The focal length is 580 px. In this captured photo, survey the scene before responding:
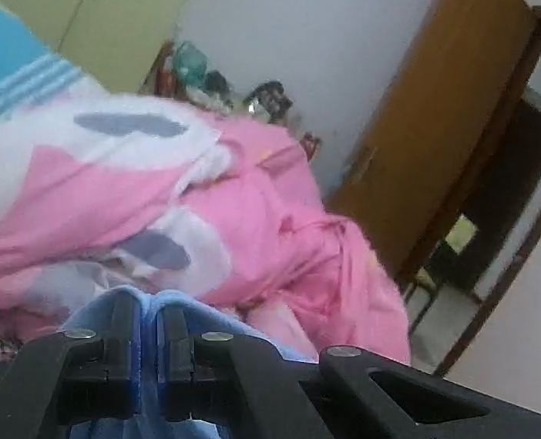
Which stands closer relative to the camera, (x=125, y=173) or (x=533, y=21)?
(x=125, y=173)

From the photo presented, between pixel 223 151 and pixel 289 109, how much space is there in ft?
4.75

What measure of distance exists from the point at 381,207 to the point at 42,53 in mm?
1764

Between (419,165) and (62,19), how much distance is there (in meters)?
1.58

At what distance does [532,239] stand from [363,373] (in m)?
2.15

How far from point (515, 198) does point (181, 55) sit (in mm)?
1709

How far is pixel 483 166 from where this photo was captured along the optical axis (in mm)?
2554

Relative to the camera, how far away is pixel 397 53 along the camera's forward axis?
2439 millimetres

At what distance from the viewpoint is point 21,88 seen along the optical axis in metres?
0.81

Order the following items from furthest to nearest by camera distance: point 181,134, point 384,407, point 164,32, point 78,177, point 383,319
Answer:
1. point 164,32
2. point 383,319
3. point 181,134
4. point 78,177
5. point 384,407

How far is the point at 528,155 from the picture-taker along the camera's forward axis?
256.0 centimetres

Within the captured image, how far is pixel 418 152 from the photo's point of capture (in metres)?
2.38

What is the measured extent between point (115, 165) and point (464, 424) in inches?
31.98

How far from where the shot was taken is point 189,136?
971 mm

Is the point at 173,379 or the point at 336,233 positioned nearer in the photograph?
the point at 173,379

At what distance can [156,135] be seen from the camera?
920 millimetres

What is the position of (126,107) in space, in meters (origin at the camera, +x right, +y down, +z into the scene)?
(-0.238, -0.187, 0.909)

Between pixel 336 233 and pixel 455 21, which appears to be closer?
pixel 336 233

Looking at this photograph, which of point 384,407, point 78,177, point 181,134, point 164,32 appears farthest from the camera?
point 164,32

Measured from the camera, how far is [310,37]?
236.8 cm

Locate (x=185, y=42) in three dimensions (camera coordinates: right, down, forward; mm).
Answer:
(-336, -725, 2223)

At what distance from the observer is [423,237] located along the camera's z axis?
2648 mm

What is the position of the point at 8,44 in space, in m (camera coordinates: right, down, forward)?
(-0.436, -0.298, 0.851)
